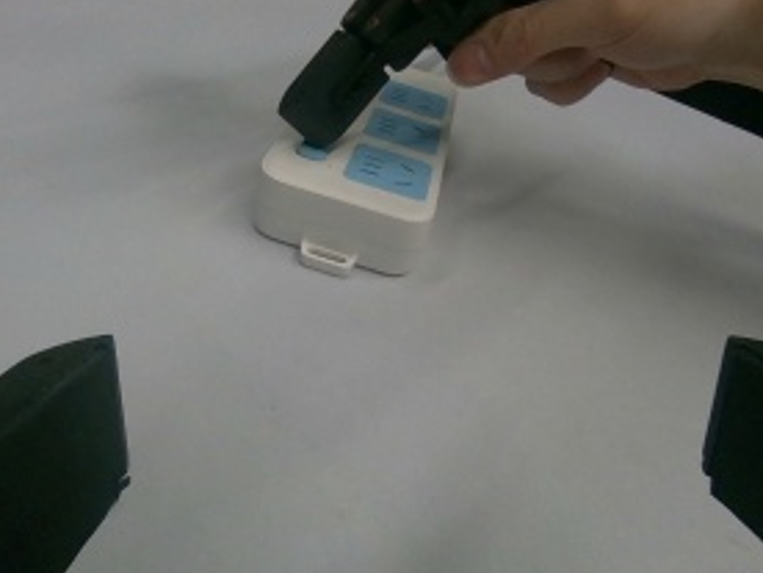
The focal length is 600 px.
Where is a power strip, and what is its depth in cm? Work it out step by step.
Location: (349, 195)
Endpoints: (267, 154), (442, 183)
Apparent size = sqrt((442 - 267)^2 + (183 - 154)^2) = 177 px
Actual size: about 7.3 cm
Distance from the camera = focal length * actual size / apparent size = 600 * 7.3 / 177 = 24.7 cm
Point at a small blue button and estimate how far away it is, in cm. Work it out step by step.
Location: (382, 170)
Endpoints: (352, 159), (426, 183)
Apparent size = sqrt((426 - 352)^2 + (183 - 159)^2) = 78 px
Actual size: about 3.2 cm
Distance from the camera = focal length * actual size / apparent size = 600 * 3.2 / 78 = 24.6 cm
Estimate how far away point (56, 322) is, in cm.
18.9
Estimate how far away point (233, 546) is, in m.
0.147
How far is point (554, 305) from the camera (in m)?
0.257
